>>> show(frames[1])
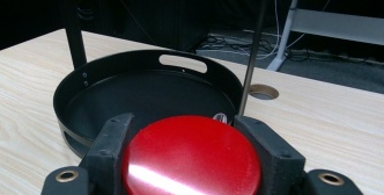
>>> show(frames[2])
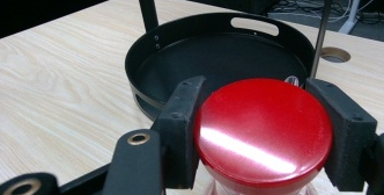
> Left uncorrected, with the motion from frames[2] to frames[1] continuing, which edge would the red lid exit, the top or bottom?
bottom
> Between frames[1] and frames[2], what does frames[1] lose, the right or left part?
left
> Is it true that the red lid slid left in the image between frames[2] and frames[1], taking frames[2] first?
yes
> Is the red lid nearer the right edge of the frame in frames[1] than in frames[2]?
no
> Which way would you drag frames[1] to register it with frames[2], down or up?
up
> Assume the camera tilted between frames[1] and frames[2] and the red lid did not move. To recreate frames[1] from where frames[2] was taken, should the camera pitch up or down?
up
